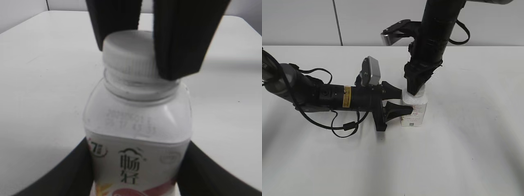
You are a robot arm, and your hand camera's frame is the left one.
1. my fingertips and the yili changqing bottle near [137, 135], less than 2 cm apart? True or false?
false
